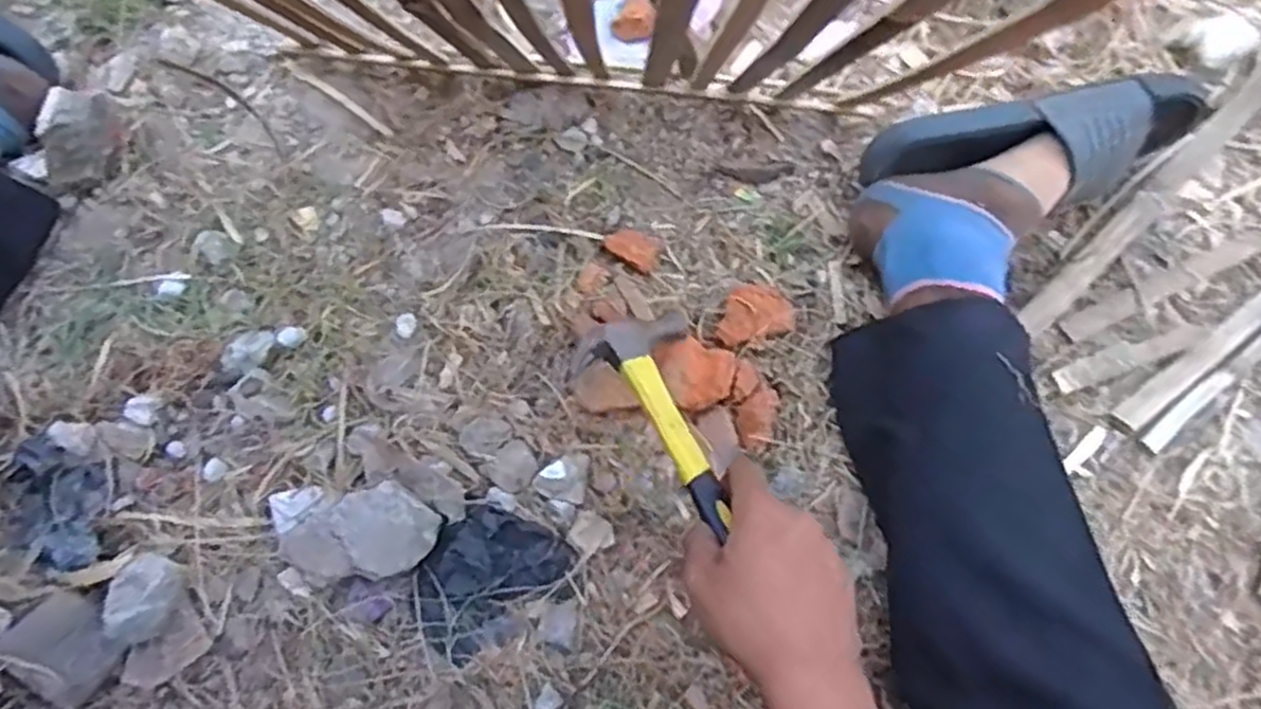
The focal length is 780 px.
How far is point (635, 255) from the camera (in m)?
0.628
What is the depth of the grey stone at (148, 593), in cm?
52.2
